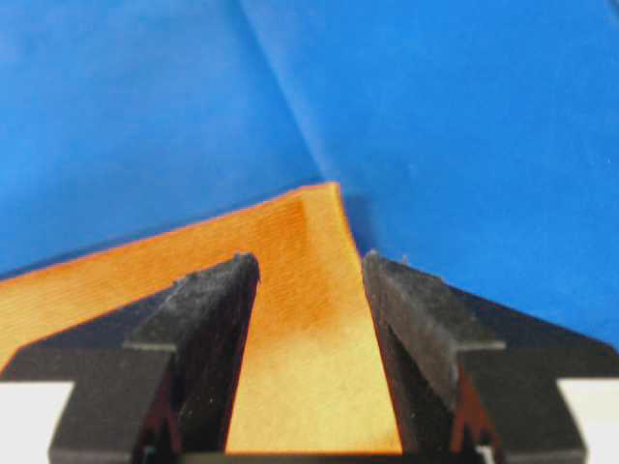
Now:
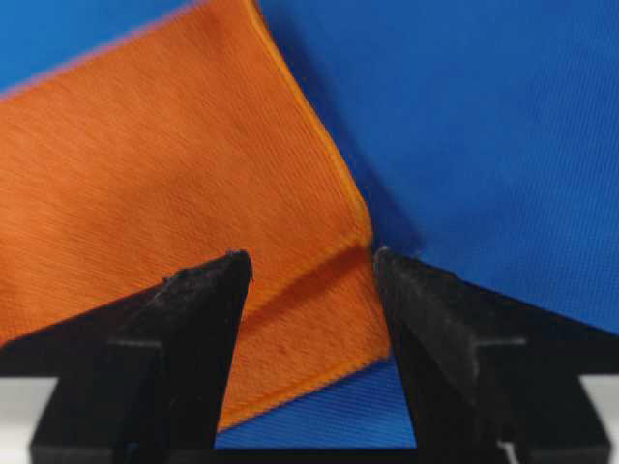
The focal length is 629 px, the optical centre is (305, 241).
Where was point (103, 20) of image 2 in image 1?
[198, 205]
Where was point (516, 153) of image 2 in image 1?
hidden
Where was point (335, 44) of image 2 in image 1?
hidden
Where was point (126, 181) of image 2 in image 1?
hidden
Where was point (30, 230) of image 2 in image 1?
hidden
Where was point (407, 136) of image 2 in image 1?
hidden
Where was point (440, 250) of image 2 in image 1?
out of view
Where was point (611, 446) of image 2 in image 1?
on the gripper
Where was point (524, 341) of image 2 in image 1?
on the gripper
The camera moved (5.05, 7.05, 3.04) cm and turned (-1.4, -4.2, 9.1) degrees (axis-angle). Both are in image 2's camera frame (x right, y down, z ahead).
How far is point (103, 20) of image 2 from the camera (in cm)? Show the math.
In image 1: (198, 205)
Lens distortion: small
With the camera's turn undone = (198, 205) rotated by (1.4, 4.2, -9.1) degrees = (239, 204)
Shift in y = 204 - 20 = 184 px
Pixels from centre = 204 - 241 = -37 px
Depth = (focal length * move down - pixels from centre * move ahead) / shift = (629 * 7.05 - (-37) * 3.04) / 184 = (4434.45 - (-112.48)) / 184 = 4546.93 / 184 = 24.7 cm
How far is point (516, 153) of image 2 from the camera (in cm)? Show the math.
In image 1: hidden, so can't triangulate
Estimated depth ~ 21.7 cm
